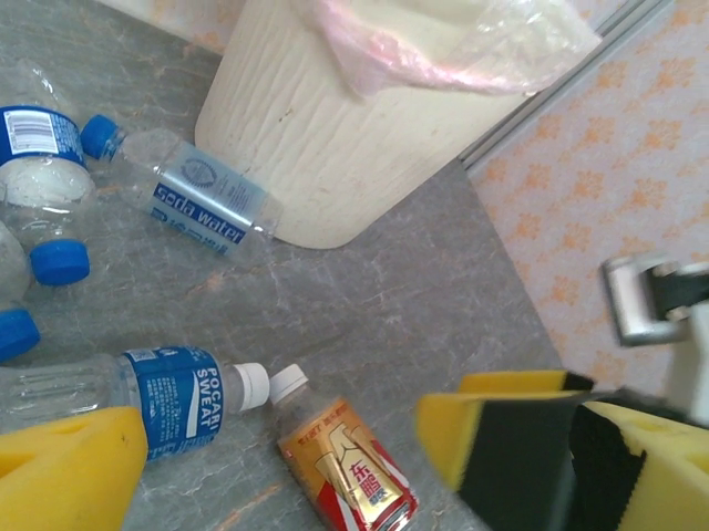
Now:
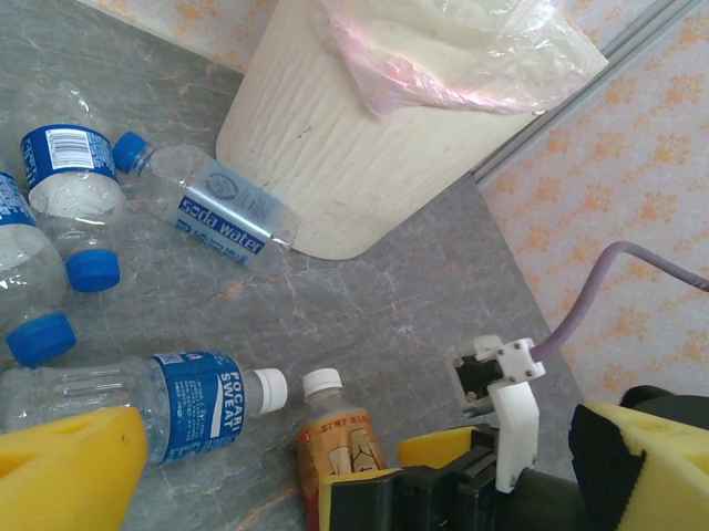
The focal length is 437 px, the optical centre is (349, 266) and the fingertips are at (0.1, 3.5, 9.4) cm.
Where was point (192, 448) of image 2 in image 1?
[167, 449]
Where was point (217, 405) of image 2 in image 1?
[193, 403]
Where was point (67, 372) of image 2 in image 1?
[26, 372]
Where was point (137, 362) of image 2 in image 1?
[106, 359]
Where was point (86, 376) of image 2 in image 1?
[49, 376]
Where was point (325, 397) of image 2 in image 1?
[298, 396]
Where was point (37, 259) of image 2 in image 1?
out of view
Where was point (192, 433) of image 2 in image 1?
[166, 433]
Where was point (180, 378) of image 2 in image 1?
[152, 376]
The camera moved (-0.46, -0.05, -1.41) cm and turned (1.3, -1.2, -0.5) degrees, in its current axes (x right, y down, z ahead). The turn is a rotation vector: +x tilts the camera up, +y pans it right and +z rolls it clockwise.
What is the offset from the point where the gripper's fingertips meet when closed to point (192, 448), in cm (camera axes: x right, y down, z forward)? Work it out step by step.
Match in image 1: (167, 449)
Lens distortion: small
Corrected for the turn = (167, 449) rotated by (-1.3, 1.2, 0.5) degrees = (174, 458)
Disparity in x = 174 - 192 = -18 px
Pixels from centre = 174 - 349 = -175 px
Depth = (focal length * move right - pixels from centre * move ahead) / disparity = (437 * (-0.46) - (-175) * (-1.41)) / (-18) = (-201.02 - 246.75) / (-18) = -447.77 / (-18) = 24.9 cm
Right of the camera = (x - centre x) * depth / focal length = (192 - 349) * 24.9 / 437 = -8.9 cm
Down from the camera = (y - centre y) * depth / focal length = (448 - 266) * 24.9 / 437 = 10.4 cm
Offset = (right, down, depth) - fingertips = (-8.9, 10.4, 24.9) - (0.1, 3.5, 9.4) = (-9.0, 6.9, 15.5) cm
Would closing now pinch that exact spot? no
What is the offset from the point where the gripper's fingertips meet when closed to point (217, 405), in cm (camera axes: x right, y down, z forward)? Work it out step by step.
Match in image 1: (193, 403)
Lens distortion: small
Corrected for the turn = (193, 403) rotated by (-1.3, 1.2, 0.5) degrees = (201, 412)
Disparity in x = 201 - 217 = -16 px
Pixels from centre = 201 - 349 = -148 px
Depth = (focal length * move right - pixels from centre * move ahead) / disparity = (437 * (-0.46) - (-148) * (-1.41)) / (-16) = (-201.02 - 208.68) / (-16) = -409.7 / (-16) = 25.6 cm
Right of the camera = (x - centre x) * depth / focal length = (217 - 349) * 25.6 / 437 = -7.7 cm
Down from the camera = (y - centre y) * depth / focal length = (405 - 266) * 25.6 / 437 = 8.1 cm
Offset = (right, down, depth) - fingertips = (-7.7, 8.1, 25.6) - (0.1, 3.5, 9.4) = (-7.8, 4.6, 16.2) cm
Would closing now pinch that exact spot? no
